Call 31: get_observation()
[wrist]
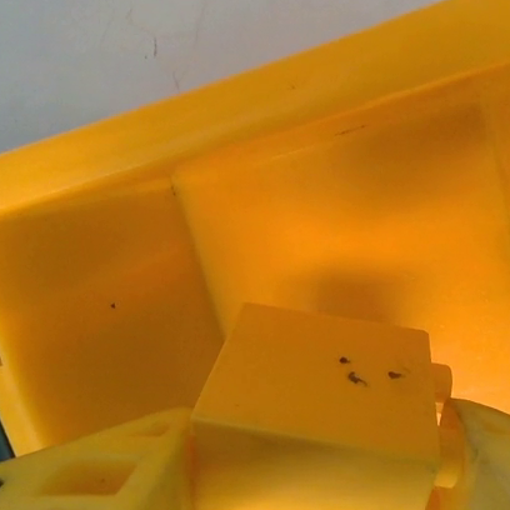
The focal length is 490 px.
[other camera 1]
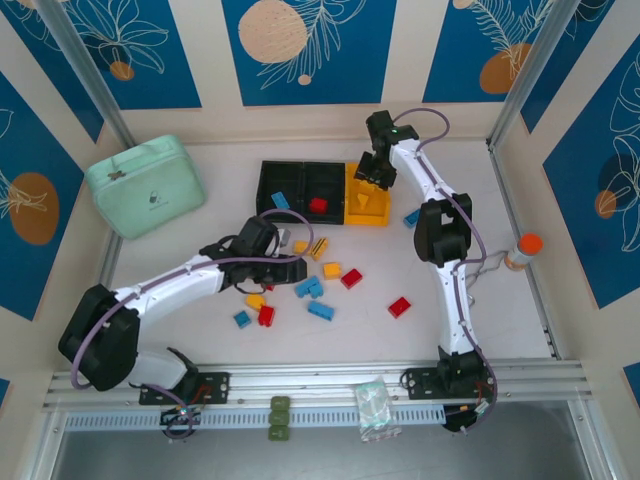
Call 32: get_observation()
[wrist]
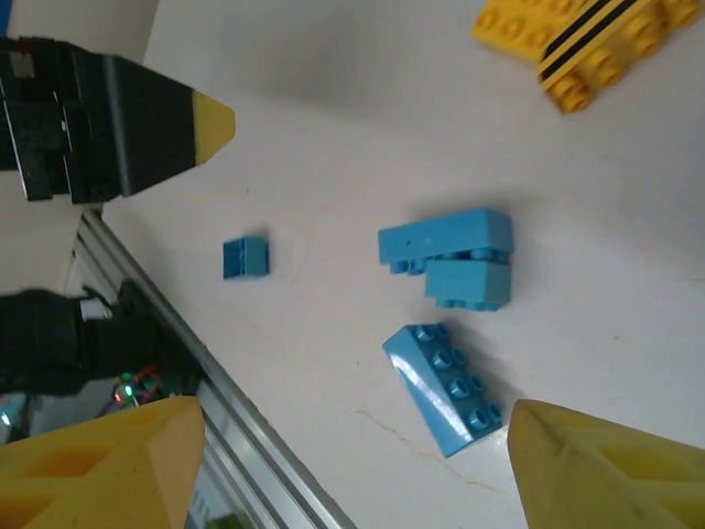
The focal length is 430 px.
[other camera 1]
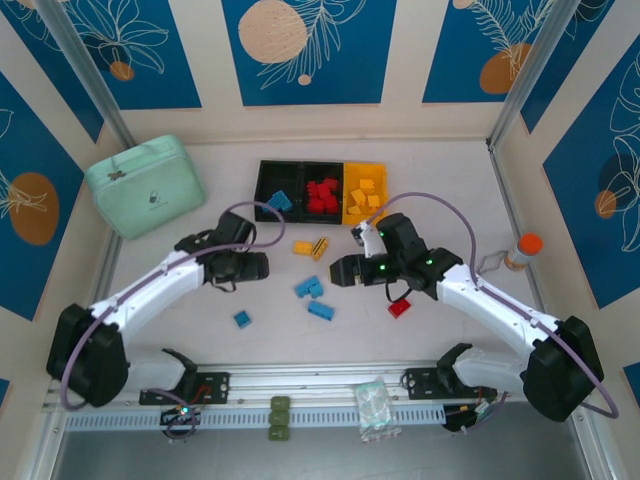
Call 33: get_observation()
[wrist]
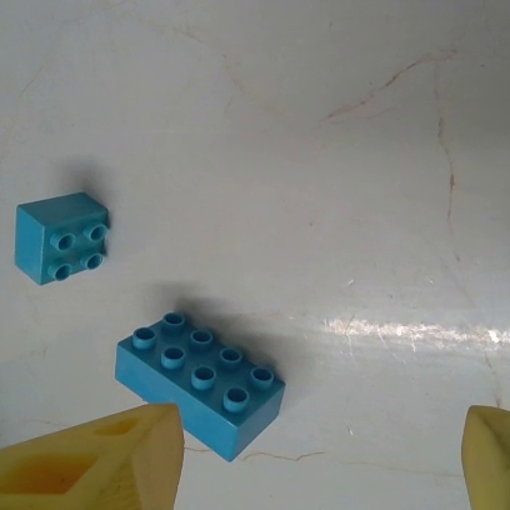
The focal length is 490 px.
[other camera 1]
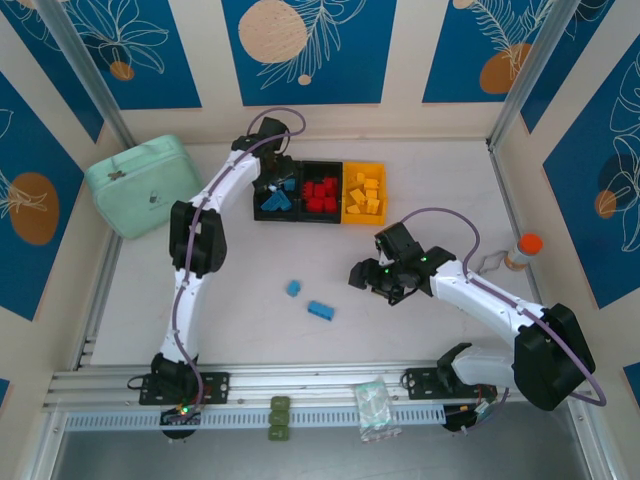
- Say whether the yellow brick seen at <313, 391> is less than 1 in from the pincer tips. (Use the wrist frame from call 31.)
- yes
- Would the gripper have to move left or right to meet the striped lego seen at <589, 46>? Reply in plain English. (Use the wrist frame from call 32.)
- The striped lego seen at <589, 46>? right.
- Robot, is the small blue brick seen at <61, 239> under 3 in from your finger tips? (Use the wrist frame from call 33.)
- no
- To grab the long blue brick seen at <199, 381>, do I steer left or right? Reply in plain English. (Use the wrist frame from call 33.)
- The answer is left.
